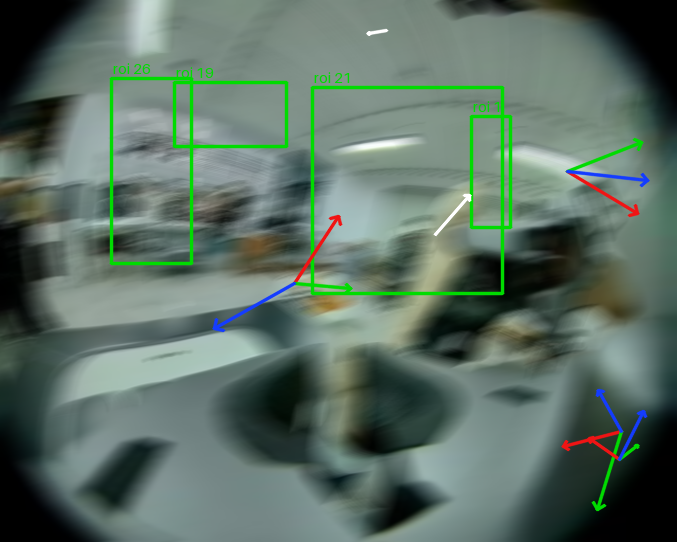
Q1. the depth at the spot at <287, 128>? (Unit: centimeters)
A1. 256 cm

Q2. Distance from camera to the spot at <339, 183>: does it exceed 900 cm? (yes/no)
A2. No

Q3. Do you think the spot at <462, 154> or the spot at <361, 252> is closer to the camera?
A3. The spot at <462, 154>

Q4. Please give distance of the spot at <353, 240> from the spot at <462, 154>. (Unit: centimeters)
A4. 342 cm

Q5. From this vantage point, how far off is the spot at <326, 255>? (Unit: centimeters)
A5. 458 cm

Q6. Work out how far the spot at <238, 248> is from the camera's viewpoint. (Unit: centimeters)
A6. 276 cm

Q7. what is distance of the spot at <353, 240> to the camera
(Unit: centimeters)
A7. 474 cm

